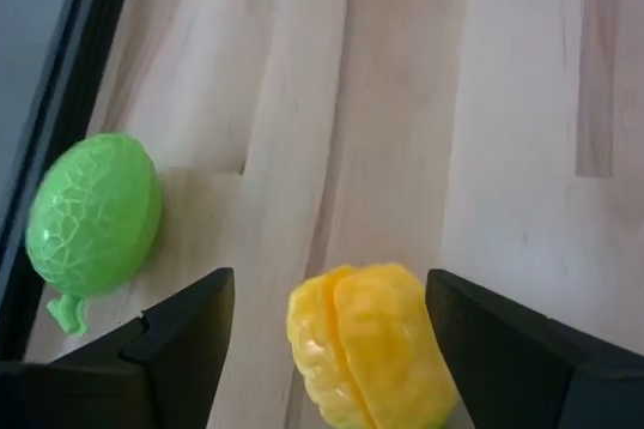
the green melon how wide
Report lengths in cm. 6.2
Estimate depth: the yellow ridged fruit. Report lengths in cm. 11.0
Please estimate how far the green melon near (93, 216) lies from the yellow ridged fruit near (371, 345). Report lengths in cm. 10.9
